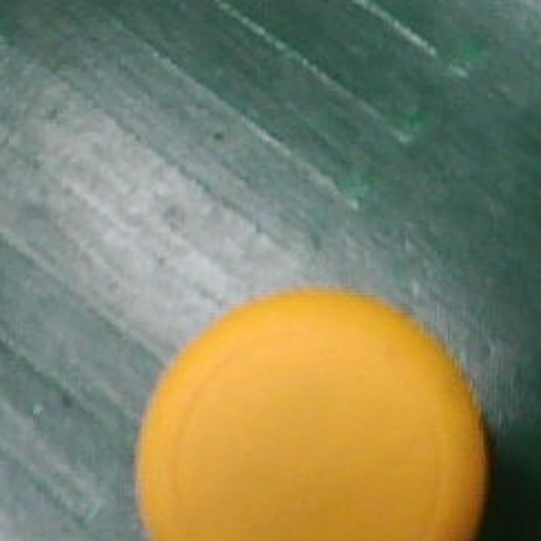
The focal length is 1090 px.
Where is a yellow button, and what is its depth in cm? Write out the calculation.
Location: (313, 446)
Edges: (138, 472), (486, 472)
Apparent span = 486 - 138 = 348 px
Physical span ≈ 3.9 cm
Distance from the camera = focal length * physical span / apparent span = 1090 * 3.9 / 348 = 12.2 cm
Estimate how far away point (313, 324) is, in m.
0.122
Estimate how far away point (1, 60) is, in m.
0.204
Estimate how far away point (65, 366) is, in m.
0.197
